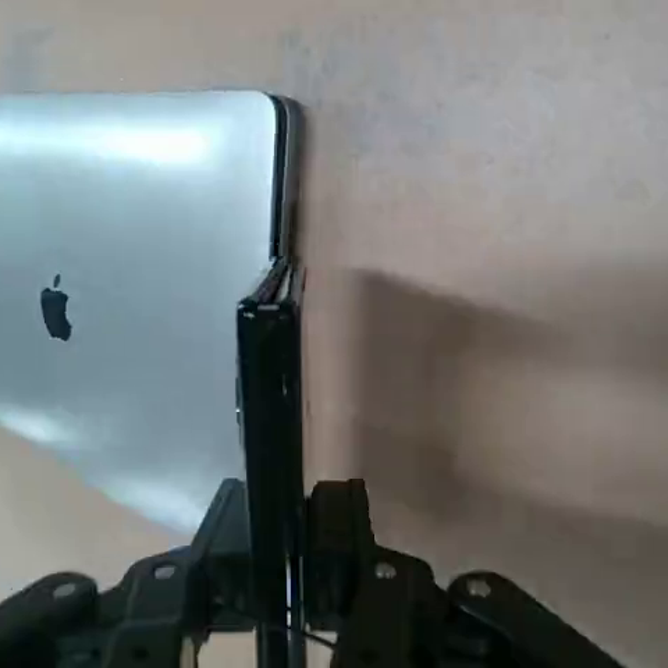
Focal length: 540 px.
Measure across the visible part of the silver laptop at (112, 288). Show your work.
Physical size ≈ 20.6 cm
Edge pixels: (109, 95), (116, 499)
Apparent size = √((116 − 109)² + (499 − 95)²) = 404 px
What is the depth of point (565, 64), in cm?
14.3
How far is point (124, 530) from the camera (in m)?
0.317
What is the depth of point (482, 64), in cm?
15.5
